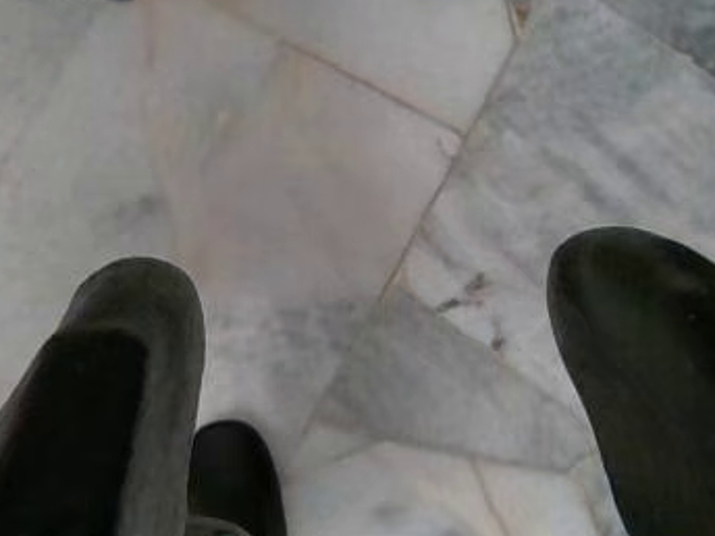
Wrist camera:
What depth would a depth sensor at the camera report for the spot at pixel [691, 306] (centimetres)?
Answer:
8.0 cm
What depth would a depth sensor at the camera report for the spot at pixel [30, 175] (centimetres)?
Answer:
64.1 cm
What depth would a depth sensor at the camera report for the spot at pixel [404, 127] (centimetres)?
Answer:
67.0 cm
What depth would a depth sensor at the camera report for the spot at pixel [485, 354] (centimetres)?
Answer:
65.3 cm
